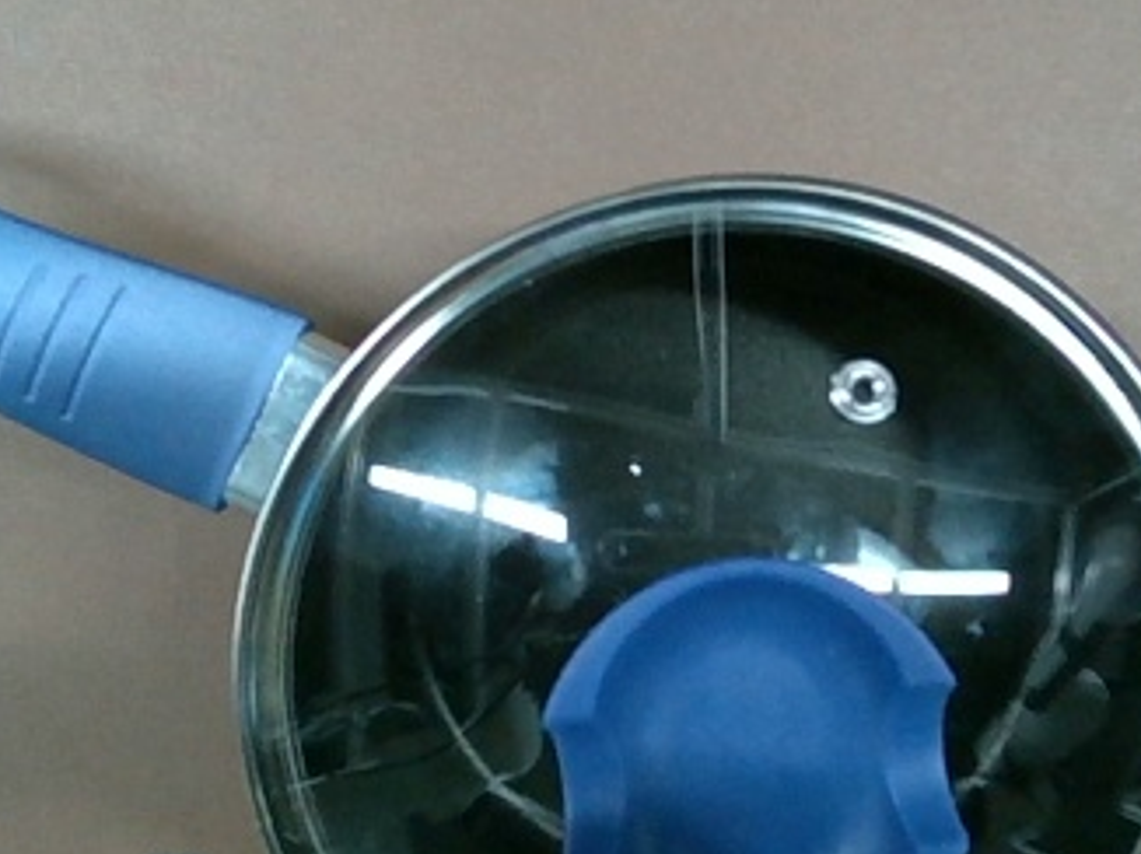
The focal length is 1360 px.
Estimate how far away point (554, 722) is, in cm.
17.3
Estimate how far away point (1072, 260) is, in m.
0.308
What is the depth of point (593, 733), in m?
0.174
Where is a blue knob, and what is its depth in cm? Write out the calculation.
Location: (743, 771)
Endpoints: (564, 797), (948, 763)
Size in pixels = √((948 - 564)² + (797 - 763)²) = 386 px
Real size ≈ 5.0 cm
Depth = focal length × real size / size in pixels = 1360 × 5.0 / 386 = 17.6 cm
